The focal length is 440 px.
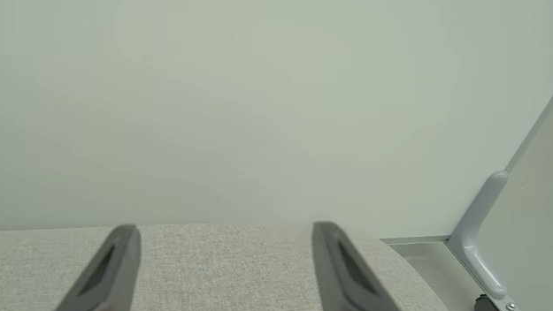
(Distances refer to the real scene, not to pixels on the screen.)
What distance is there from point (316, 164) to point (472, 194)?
1.226 feet

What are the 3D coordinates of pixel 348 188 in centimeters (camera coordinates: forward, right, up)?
(78.2, 12.2, -5.9)

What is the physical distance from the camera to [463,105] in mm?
766

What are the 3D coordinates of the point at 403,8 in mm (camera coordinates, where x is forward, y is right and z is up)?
(624, 163, 191)

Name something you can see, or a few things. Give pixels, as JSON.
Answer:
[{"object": "caster", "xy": [489, 310]}]

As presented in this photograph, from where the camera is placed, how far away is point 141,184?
2.058 ft

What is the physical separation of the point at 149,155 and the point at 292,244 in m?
0.305

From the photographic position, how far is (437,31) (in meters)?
0.663

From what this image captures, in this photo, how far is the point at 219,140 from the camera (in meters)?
0.634

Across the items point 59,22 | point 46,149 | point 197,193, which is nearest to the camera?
point 59,22

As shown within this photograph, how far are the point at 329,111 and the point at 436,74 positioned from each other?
171mm

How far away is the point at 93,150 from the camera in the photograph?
57.1 cm

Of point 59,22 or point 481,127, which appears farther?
point 481,127

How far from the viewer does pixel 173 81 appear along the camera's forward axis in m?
0.560

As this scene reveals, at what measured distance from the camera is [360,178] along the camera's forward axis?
0.780 metres

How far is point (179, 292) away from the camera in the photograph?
0.966 ft

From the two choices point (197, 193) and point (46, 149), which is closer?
point (46, 149)

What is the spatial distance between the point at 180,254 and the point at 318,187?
45.1 centimetres
